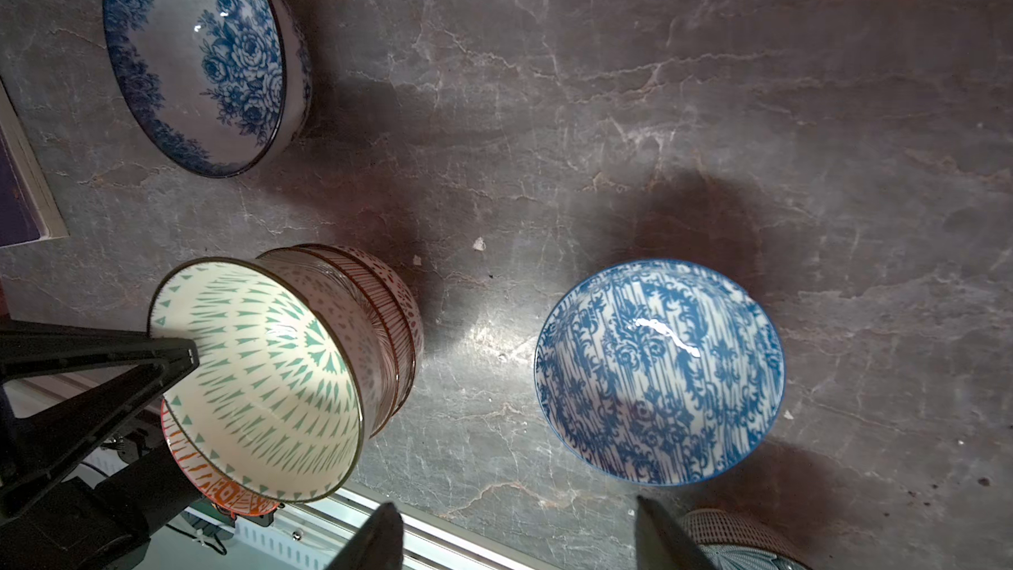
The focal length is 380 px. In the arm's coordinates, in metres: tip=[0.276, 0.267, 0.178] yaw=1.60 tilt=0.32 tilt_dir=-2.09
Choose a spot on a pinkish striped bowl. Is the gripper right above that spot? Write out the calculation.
Pinkish striped bowl: at (398, 329)
Going straight down, the gripper lands at: (579, 327)
Error right in the image ≈ -0.091 m
Error up in the image ≈ 0.008 m
Image right, in the arm's axes = (cos(yaw), sin(yaw)) = (cos(1.60), sin(1.60)) = (-0.029, 1.000)
Image up, in the arm's axes = (-sin(yaw), cos(yaw)) = (-1.000, -0.029)
Move = error right × image right + error up × image up = -0.091 × (-0.029, 1.000) + 0.008 × (-1.000, -0.029) = (-0.005, -0.091) m
New position = tip + move = (0.276, 0.267) + (-0.005, -0.091) = (0.271, 0.176) m
Length of the move = √((-0.005)² + (-0.091)²) = 0.091 m
Lined up (within 0.02 m)? 0.091 ≥ 0.02, so no
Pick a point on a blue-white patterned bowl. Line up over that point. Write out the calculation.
Blue-white patterned bowl: at (658, 370)
Going straight down, the gripper lands at: (579, 327)
Error right in the image ≈ 0.048 m
Error up in the image ≈ -0.025 m
Image right, in the arm's axes = (cos(yaw), sin(yaw)) = (cos(1.60), sin(1.60)) = (-0.029, 1.000)
Image up, in the arm's axes = (-sin(yaw), cos(yaw)) = (-1.000, -0.029)
Move = error right × image right + error up × image up = 0.048 × (-0.029, 1.000) + (-0.025) × (-1.000, -0.029) = (0.024, 0.049) m
New position = tip + move = (0.276, 0.267) + (0.024, 0.049) = (0.300, 0.316) m
Length of the move = √(0.024² + 0.049²) = 0.055 m
Lined up before the move (within 0.02 m)? 0.055 ≥ 0.02, so no
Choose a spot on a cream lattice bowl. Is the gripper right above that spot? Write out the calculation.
Cream lattice bowl: at (260, 381)
Going straight down, the gripper lands at: (579, 327)
Error right in the image ≈ -0.180 m
Error up in the image ≈ -0.029 m
Image right, in the arm's axes = (cos(yaw), sin(yaw)) = (cos(1.60), sin(1.60)) = (-0.029, 1.000)
Image up, in the arm's axes = (-sin(yaw), cos(yaw)) = (-1.000, -0.029)
Move = error right × image right + error up × image up = -0.180 × (-0.029, 1.000) + (-0.029) × (-1.000, -0.029) = (0.034, -0.179) m
New position = tip + move = (0.276, 0.267) + (0.034, -0.179) = (0.310, 0.088) m
Length of the move = √(0.034² + (-0.179)²) = 0.182 m
Lined up (within 0.02 m)? 0.182 ≥ 0.02, so no
